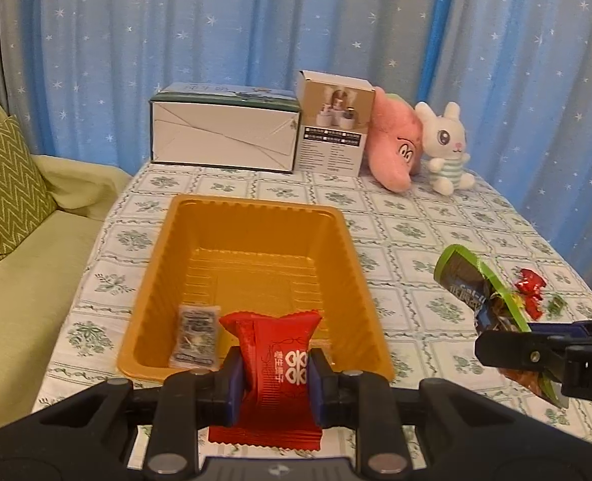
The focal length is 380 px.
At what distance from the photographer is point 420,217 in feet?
2.071

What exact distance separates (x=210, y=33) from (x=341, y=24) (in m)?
0.341

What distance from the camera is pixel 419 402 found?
0.089 metres

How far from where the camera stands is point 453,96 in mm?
837

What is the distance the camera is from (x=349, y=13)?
0.817 meters

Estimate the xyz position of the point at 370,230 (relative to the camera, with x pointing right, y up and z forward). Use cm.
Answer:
(11.4, 1.6, 57.1)

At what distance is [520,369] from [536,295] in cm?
41.1

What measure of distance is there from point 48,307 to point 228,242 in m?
0.606

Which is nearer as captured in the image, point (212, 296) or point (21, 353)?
point (212, 296)

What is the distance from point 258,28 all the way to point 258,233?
0.712 m

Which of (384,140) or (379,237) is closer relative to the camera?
(379,237)

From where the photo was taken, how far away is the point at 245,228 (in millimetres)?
472

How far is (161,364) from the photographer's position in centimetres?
29.3

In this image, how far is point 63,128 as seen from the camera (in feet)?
3.616

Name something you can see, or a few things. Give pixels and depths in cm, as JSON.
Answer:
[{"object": "orange tray", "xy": [167, 248], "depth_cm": 36.9}, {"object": "red snack packet", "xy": [275, 374], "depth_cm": 13.4}, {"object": "green-edged pouch", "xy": [474, 283], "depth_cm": 19.1}, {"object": "floral tablecloth", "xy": [414, 227], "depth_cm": 60.3}]

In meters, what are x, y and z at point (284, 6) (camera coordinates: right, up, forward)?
(-0.023, 0.616, 0.854)

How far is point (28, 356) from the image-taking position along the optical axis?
2.123 ft
